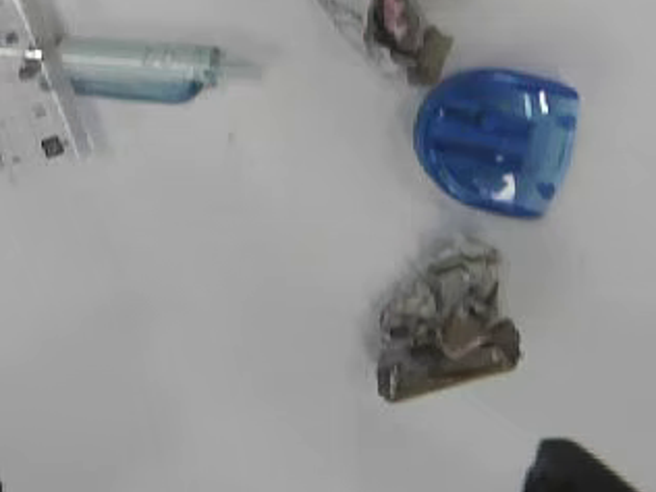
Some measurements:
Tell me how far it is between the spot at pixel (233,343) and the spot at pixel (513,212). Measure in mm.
87
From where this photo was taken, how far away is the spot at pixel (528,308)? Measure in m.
0.29
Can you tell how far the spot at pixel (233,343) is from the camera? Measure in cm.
29
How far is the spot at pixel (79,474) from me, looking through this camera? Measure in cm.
30
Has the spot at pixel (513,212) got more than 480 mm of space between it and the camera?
no
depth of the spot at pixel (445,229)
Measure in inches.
11
